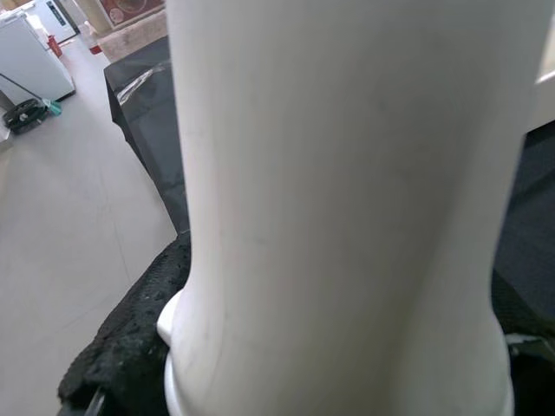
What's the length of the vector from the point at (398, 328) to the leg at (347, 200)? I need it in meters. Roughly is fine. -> Straight line: 0.02 m.
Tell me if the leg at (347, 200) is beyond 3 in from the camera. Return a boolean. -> False
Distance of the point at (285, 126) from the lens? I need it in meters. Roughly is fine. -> Looks like 0.04 m.
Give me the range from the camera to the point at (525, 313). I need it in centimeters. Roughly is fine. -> It's 6 cm away.
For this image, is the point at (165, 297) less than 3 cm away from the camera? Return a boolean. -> False
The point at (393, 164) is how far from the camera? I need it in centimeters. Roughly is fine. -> About 4 cm.
